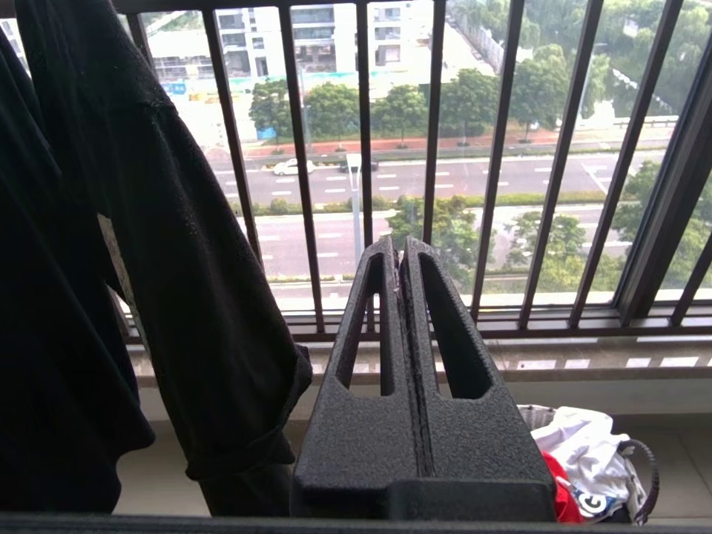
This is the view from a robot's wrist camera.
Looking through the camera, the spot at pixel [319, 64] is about 83 centimeters away.
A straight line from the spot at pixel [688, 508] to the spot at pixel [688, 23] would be 106 centimeters long.
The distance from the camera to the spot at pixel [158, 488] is 123 centimeters.
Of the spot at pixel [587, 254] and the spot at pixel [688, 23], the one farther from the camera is the spot at pixel [587, 254].
